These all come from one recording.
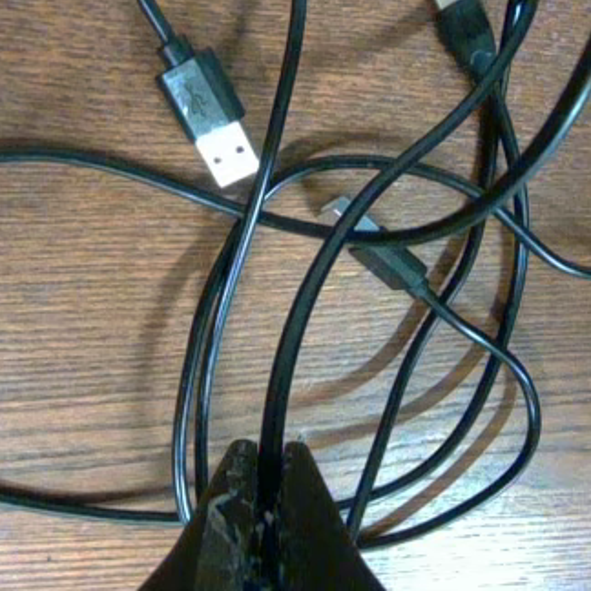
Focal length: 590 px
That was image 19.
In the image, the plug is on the left.
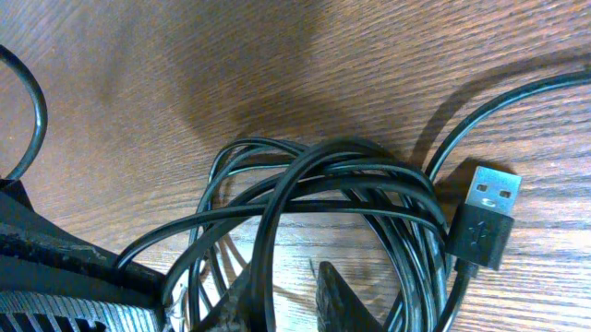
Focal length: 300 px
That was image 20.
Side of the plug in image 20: right.
